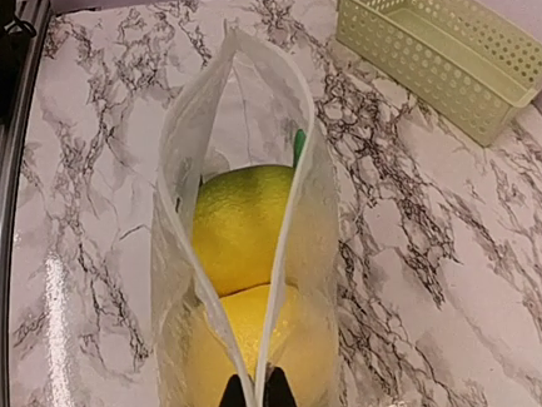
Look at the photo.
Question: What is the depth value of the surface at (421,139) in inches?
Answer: 19.4 in

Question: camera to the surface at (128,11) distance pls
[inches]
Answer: 23.5 in

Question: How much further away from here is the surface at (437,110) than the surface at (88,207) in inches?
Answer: 5.1 in

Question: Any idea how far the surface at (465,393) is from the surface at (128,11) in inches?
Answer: 26.0 in

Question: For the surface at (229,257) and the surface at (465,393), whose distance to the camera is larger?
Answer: the surface at (465,393)

